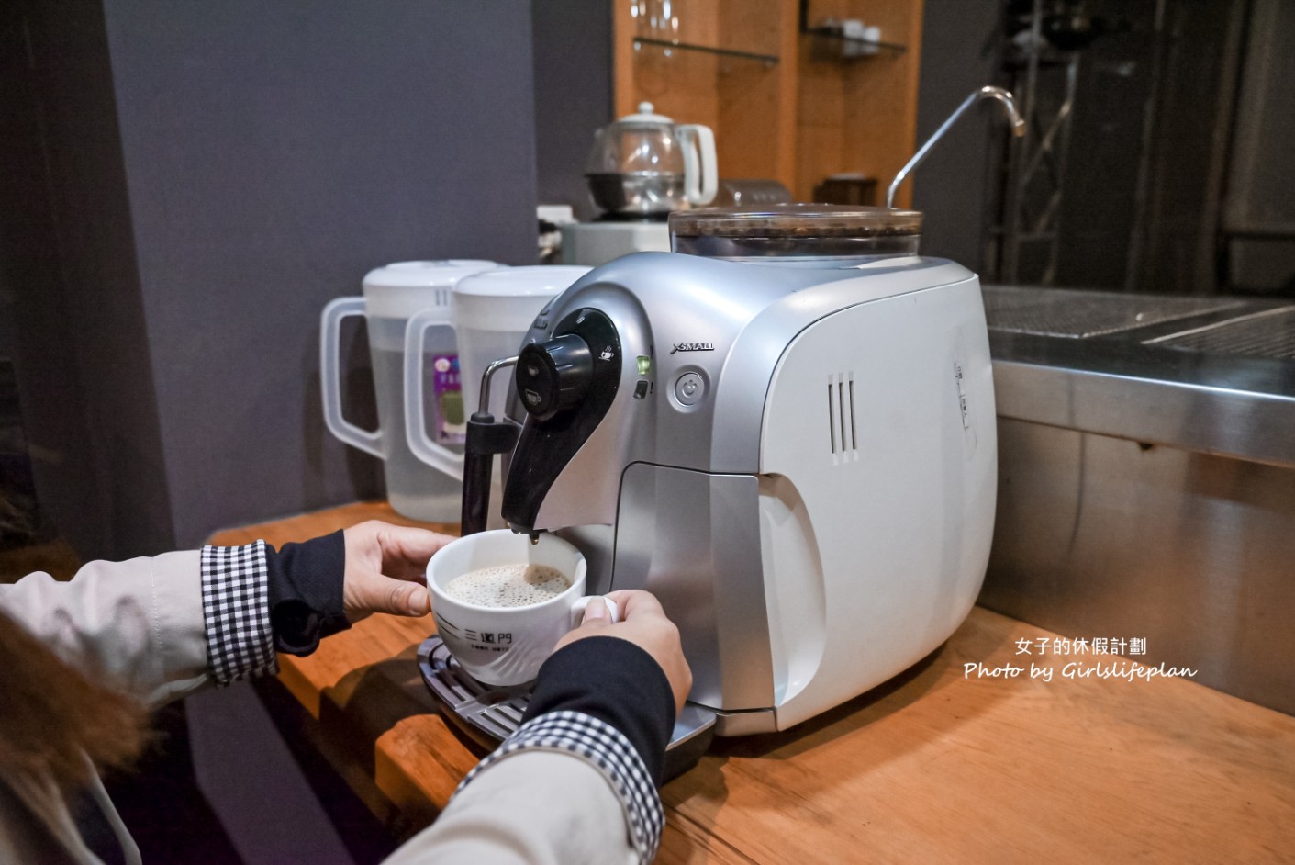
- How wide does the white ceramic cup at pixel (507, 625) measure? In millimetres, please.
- 94 millimetres
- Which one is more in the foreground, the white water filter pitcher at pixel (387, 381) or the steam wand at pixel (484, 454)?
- the steam wand
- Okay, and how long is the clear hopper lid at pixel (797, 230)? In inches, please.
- 6.6 inches
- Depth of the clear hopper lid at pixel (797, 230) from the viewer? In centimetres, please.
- 72.7 centimetres
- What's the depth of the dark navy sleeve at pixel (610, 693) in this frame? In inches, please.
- 23.2 inches
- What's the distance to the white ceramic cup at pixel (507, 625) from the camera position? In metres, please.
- 0.656 metres
